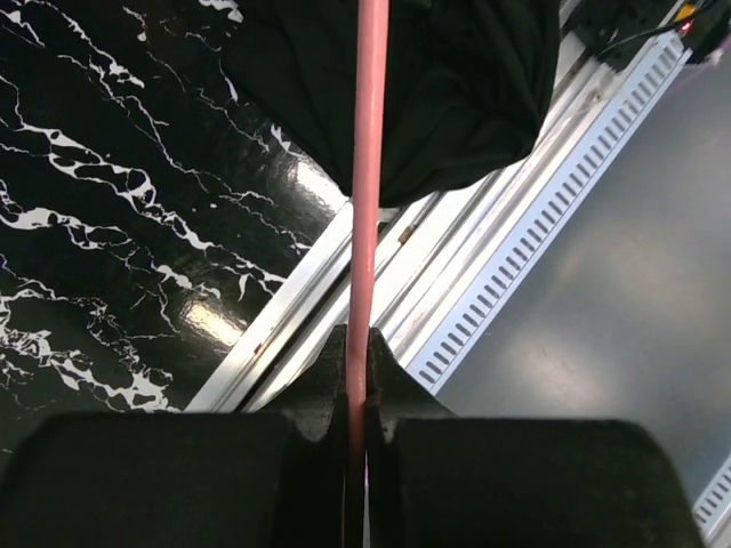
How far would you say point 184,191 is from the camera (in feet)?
1.140

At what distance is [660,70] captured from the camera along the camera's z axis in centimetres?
42.1

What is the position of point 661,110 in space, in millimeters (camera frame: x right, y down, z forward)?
(285, -163, 426)

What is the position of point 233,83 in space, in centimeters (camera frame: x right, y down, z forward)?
(-10.5, -15.2, 34.6)

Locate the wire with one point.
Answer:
[356,365]

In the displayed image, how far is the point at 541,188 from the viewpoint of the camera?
409 millimetres

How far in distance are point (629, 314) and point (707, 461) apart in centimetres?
20.4

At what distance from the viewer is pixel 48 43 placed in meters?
0.317

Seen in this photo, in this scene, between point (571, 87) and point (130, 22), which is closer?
point (130, 22)

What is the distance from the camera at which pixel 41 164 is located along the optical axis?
32.5 cm

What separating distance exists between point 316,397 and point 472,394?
0.358 metres

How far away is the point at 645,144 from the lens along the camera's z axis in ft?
1.398

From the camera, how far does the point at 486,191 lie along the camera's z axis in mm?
399

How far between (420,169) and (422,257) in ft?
0.277

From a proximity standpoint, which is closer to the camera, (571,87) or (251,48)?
(251,48)

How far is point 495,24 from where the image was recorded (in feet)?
1.084

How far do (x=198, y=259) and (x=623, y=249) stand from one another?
0.394 meters
